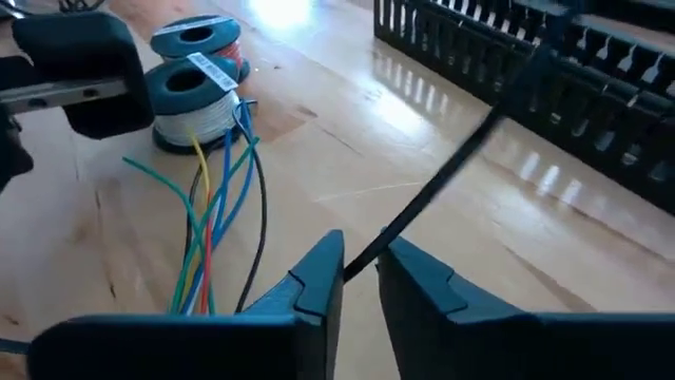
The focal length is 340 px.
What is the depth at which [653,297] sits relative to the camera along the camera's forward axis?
0.472 ft

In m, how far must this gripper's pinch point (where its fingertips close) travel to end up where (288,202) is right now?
0.078

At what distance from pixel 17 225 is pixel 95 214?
0.145 feet

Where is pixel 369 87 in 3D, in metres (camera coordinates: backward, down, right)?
(-0.245, -0.074, 0.025)

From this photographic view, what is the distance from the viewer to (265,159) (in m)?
0.197

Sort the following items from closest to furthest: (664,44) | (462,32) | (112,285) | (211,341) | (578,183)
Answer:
(211,341)
(112,285)
(578,183)
(462,32)
(664,44)

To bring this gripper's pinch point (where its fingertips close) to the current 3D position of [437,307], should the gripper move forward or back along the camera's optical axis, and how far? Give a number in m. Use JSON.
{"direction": "back", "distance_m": 0.048}

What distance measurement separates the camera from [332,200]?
0.586ft

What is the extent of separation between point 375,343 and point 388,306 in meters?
0.052

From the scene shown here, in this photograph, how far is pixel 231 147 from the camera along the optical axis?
0.679ft

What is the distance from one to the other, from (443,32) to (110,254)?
244 millimetres

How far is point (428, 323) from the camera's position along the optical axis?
0.064m

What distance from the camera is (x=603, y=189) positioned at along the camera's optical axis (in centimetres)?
18.2

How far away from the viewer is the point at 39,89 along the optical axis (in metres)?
0.136

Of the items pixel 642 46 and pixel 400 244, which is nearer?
pixel 400 244

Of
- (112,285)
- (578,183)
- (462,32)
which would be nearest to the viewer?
(112,285)

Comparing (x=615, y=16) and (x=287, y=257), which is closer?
(x=287, y=257)

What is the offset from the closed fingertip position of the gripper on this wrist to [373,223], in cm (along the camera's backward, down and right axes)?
(-6.0, -0.2, 0.9)

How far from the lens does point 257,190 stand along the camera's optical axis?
0.183m

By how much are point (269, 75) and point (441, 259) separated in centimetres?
18.2

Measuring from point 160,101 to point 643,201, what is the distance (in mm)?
264

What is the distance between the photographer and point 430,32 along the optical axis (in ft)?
0.807

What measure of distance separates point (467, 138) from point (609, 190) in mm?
78

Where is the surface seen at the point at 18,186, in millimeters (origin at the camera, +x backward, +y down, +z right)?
(-202, -2, -188)

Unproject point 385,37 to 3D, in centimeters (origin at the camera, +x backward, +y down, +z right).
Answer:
(-28.7, -12.8, 4.3)

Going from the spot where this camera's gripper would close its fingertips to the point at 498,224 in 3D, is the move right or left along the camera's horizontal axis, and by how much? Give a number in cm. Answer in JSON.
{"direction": "right", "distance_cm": 7.0}
